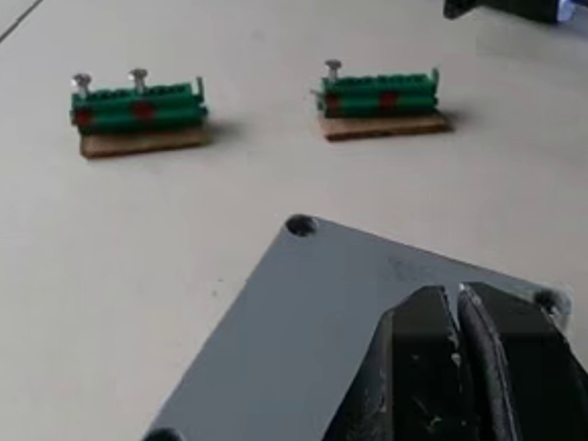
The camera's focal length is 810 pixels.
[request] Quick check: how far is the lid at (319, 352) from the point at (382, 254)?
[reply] 3.3 cm
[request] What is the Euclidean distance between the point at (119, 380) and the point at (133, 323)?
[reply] 2.1 cm
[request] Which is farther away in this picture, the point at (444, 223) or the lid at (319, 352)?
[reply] the point at (444, 223)
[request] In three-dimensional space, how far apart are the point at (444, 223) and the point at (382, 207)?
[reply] 2.2 cm
